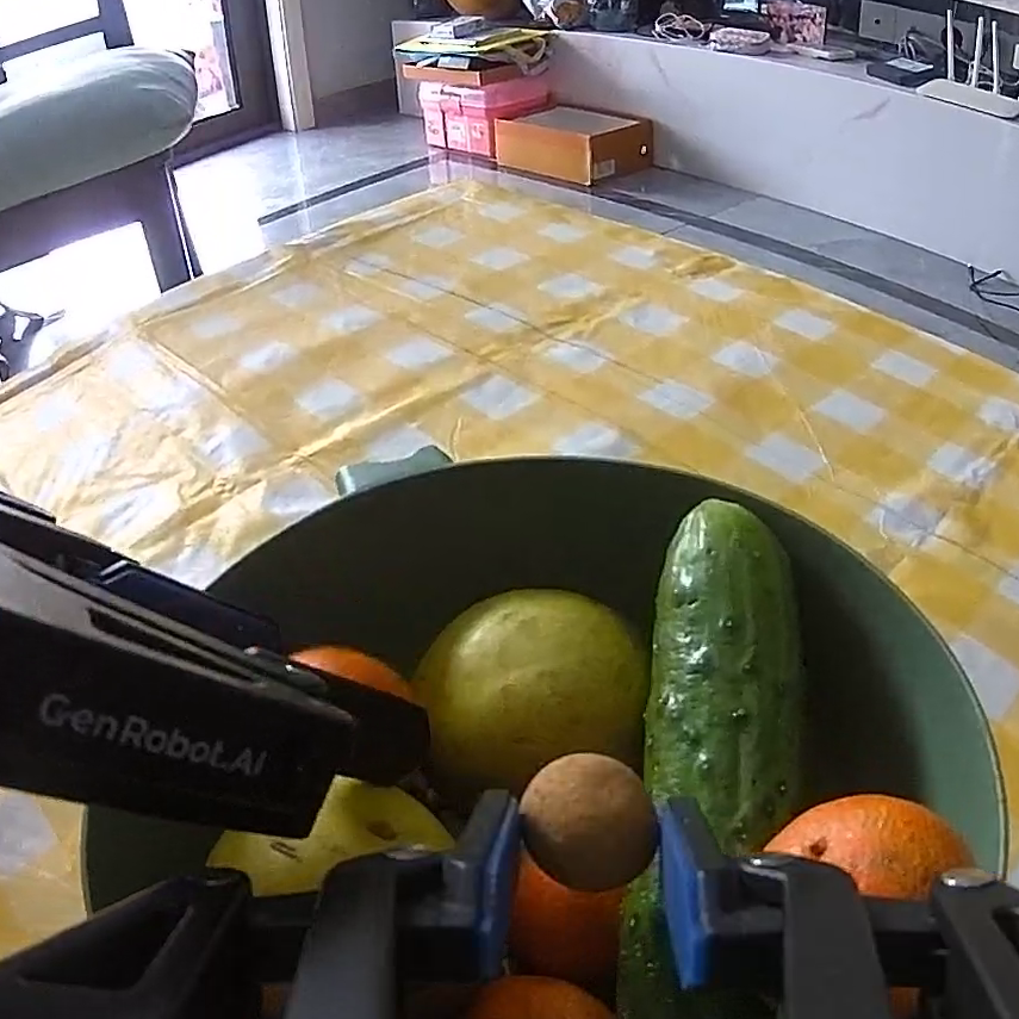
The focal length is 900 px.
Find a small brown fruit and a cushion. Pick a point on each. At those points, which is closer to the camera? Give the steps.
Small brown fruit: pixel (589, 816), depth ≈ 13.1 cm
Cushion: pixel (25, 140), depth ≈ 62.8 cm
Comparison: 13.1 < 62.8
Closer to the camera: small brown fruit
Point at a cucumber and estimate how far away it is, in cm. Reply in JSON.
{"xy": [727, 666], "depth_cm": 20.0}
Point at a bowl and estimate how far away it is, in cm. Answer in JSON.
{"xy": [377, 570], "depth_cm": 24.5}
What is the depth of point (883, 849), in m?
0.14
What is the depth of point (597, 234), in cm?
56.2
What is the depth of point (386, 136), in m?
2.17
